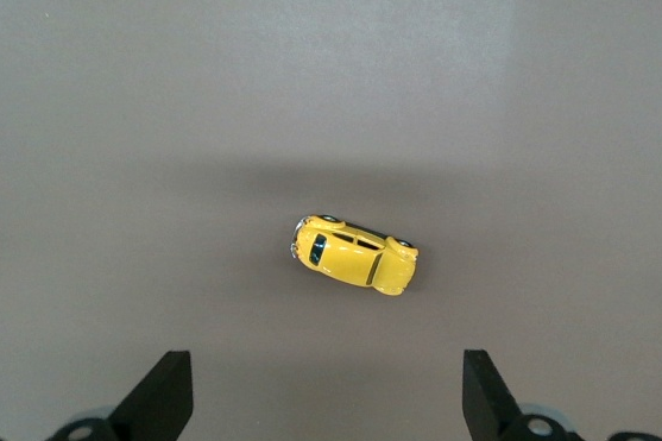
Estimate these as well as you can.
Jaw opening for the yellow beetle car, in cm? No need to be exact.

Roughly 5 cm.

What length does the yellow beetle car have, in cm? No need to be exact.

Roughly 11 cm.

